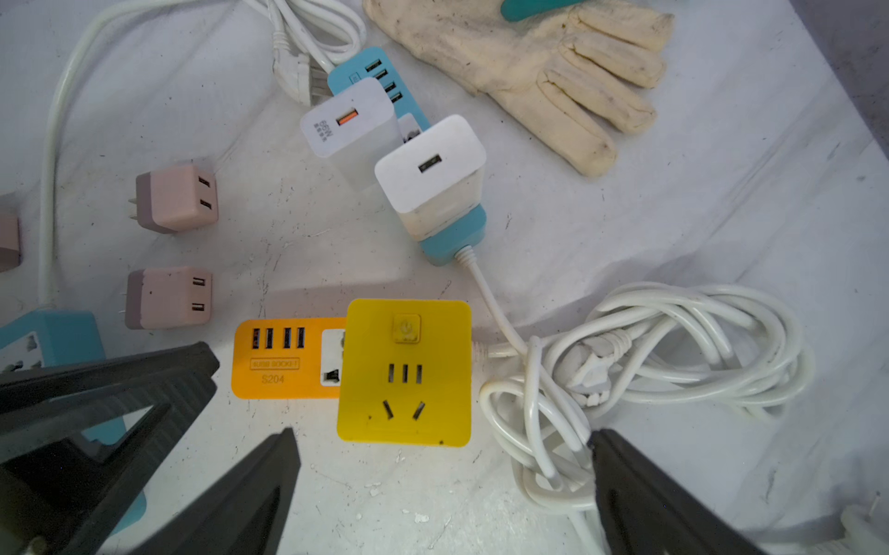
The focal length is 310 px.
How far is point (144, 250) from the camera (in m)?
0.261
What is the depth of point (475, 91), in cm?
25.2
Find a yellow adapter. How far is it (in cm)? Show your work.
Location: (405, 388)
Opposite edges: (343, 371), (471, 374)
Size in pixels = sqrt((471 - 343)^2 + (374 - 371)^2) = 128 px
Real size: about 5.8 cm
Depth = focal length * real size / size in pixels = 310 * 5.8 / 128 = 14.0 cm
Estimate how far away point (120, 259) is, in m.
0.261
